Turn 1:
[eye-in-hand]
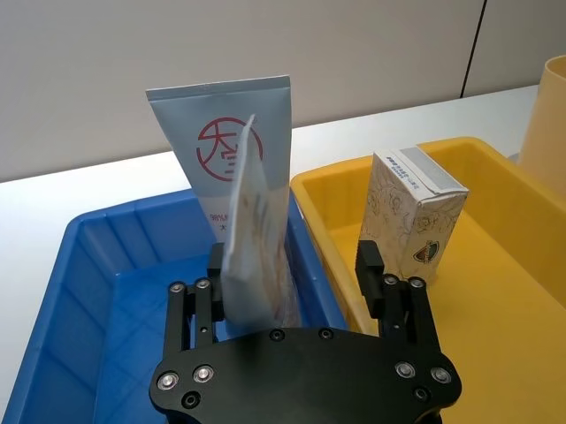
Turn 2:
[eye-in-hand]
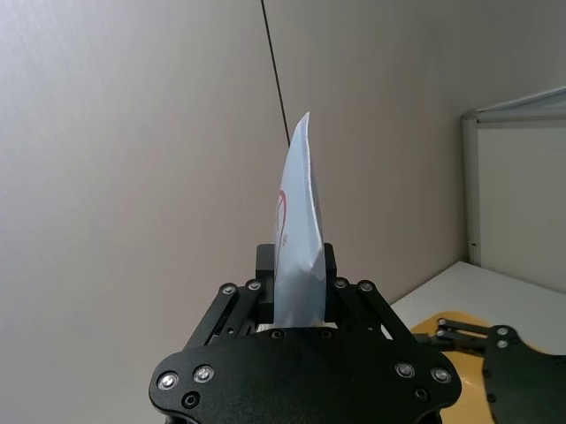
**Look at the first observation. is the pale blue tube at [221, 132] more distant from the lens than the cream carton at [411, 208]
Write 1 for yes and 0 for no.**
0

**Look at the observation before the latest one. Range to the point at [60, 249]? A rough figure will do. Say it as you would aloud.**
Two hundred forty-seven millimetres

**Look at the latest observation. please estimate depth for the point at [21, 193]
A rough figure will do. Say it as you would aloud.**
Three hundred sixty-seven millimetres

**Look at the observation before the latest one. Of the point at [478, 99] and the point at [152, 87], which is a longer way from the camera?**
The point at [478, 99]

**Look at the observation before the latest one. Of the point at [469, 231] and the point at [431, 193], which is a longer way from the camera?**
The point at [469, 231]

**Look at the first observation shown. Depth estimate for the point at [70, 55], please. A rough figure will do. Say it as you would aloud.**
Three hundred fifty-eight millimetres

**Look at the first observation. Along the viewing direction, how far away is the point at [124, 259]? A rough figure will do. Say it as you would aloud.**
Two hundred ninety-eight millimetres

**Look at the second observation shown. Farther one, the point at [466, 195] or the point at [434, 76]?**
The point at [466, 195]

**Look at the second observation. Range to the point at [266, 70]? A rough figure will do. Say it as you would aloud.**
Four hundred eighty-five millimetres

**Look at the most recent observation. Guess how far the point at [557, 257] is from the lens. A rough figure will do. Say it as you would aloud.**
Six hundred sixty-one millimetres

